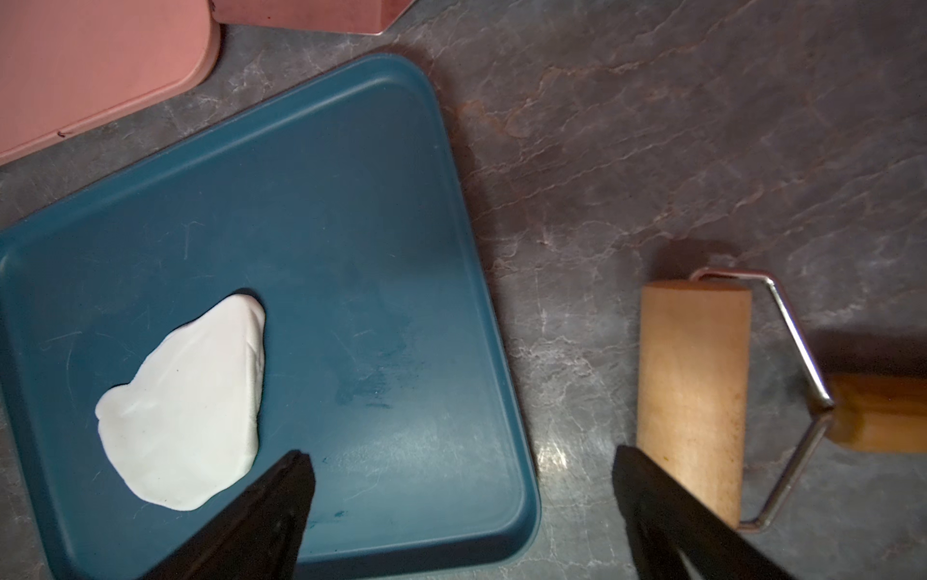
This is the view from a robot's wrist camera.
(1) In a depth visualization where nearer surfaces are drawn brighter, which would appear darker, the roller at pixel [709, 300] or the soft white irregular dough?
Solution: The soft white irregular dough.
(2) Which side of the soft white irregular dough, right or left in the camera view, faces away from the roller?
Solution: Left.
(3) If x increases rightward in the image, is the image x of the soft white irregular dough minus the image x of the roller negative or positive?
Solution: Negative.
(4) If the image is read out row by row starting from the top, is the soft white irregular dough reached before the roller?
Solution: No.
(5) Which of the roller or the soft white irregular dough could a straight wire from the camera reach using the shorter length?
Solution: The roller.
